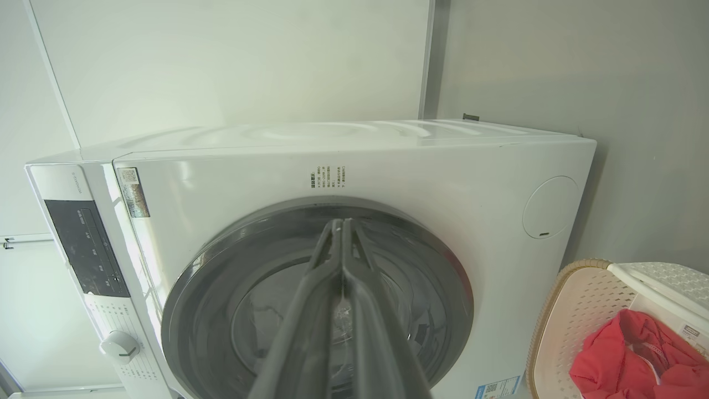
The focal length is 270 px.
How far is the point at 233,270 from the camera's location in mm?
388

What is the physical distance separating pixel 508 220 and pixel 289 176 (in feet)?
1.219

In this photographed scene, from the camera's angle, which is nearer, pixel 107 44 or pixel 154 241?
pixel 154 241

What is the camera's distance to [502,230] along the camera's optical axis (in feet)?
1.548

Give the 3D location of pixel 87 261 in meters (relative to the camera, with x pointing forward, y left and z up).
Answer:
(0.437, 0.445, -0.069)

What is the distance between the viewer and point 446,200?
434 mm

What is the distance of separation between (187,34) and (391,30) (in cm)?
64.0

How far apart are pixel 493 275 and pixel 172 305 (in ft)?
1.765

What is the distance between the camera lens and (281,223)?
0.361 metres

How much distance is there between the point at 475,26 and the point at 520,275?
0.715 metres

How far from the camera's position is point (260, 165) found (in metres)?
0.374

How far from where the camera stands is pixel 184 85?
86.3 centimetres

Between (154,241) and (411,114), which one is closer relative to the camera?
(154,241)

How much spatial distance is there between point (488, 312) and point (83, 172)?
72.5 centimetres

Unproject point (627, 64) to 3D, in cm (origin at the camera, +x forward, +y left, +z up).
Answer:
(39.9, -42.3, 24.3)

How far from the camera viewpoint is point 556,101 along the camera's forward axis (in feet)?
1.754

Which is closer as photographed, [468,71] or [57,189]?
[57,189]

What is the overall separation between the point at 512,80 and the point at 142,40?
1058mm

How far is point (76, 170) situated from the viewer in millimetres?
383

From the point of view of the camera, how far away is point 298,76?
898mm

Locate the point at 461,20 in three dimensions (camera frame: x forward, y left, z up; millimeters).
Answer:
(846, -338, 633)
